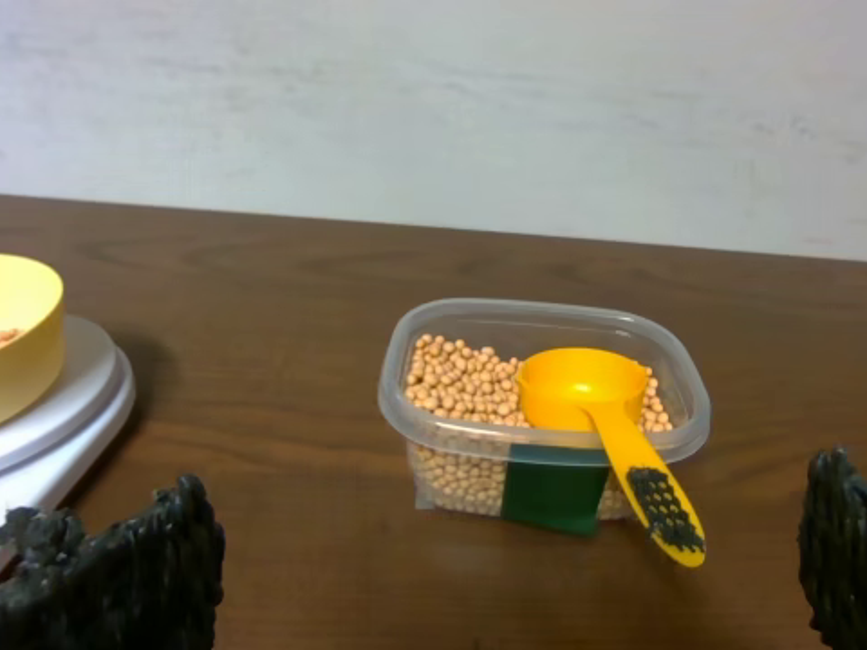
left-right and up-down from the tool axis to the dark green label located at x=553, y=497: 27 mm right / 120 mm down
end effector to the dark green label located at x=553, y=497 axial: 147 mm
